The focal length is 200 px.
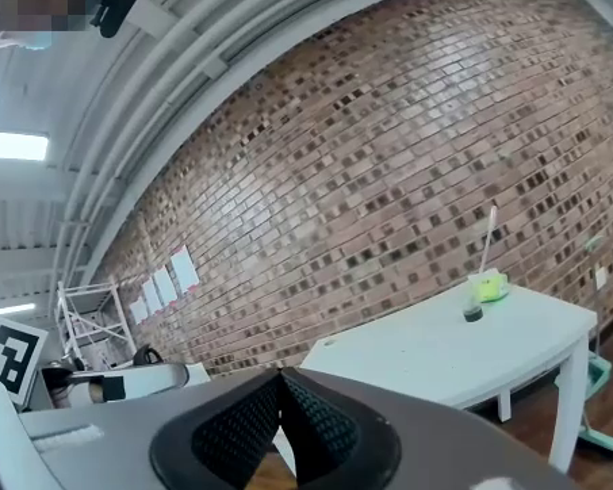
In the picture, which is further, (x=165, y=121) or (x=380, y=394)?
(x=165, y=121)

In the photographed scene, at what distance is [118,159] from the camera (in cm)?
122.0

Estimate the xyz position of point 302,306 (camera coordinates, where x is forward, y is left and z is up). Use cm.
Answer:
(99.6, 1.7, -30.8)

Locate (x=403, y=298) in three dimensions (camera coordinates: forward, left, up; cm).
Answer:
(84.8, -43.2, -22.6)

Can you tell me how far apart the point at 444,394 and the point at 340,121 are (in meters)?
1.112

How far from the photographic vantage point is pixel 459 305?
1.922 feet

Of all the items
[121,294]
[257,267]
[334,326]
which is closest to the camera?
[334,326]

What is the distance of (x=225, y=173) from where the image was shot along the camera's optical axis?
1176 millimetres

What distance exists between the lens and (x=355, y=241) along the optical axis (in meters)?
0.926

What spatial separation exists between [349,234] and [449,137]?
649 millimetres

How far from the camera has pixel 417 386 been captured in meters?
0.340

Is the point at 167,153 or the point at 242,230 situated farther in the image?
the point at 167,153

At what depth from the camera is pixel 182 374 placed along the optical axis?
14.8 cm

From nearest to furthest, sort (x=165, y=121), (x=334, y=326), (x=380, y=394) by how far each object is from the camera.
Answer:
(x=380, y=394) < (x=334, y=326) < (x=165, y=121)

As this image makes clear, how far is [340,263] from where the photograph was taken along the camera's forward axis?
945 mm

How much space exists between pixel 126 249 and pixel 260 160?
5.529 ft

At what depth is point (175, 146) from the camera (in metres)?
1.351

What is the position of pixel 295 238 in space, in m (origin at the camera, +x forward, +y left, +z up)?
(1.019, 0.053, 0.031)

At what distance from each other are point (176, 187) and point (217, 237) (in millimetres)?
591

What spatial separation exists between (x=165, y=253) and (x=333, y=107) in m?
1.492

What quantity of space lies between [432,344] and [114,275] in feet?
9.154

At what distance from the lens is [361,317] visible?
901mm

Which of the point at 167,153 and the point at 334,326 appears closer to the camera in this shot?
the point at 334,326
